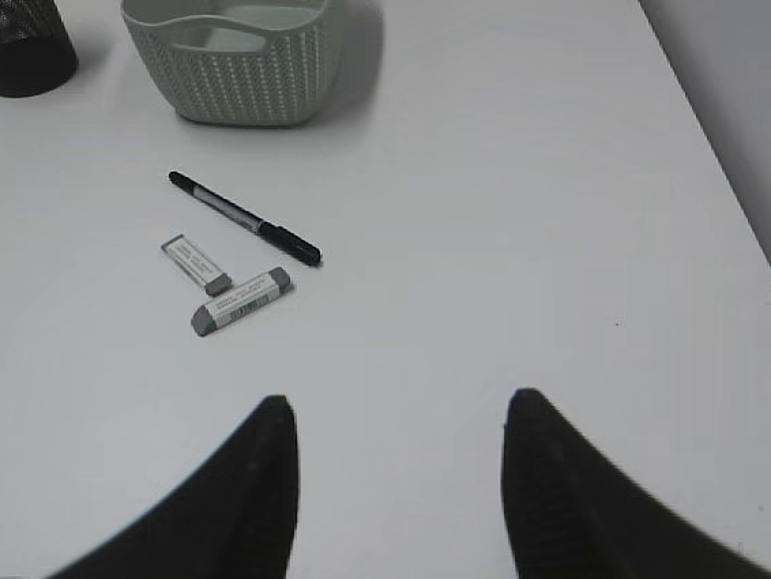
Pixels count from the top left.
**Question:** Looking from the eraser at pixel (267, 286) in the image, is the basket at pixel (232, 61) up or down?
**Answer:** up

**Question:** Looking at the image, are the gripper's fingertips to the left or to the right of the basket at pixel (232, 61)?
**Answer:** right

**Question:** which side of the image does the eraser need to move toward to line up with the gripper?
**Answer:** right

